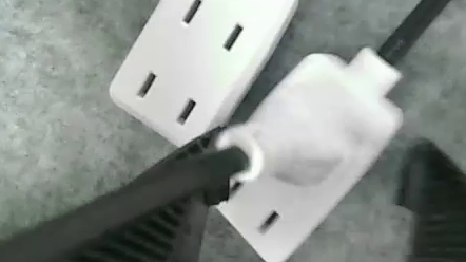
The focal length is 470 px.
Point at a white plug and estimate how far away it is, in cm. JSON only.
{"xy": [219, 21], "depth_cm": 11.4}
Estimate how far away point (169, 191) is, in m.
0.090
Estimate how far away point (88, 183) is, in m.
0.149
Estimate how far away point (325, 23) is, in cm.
12.9
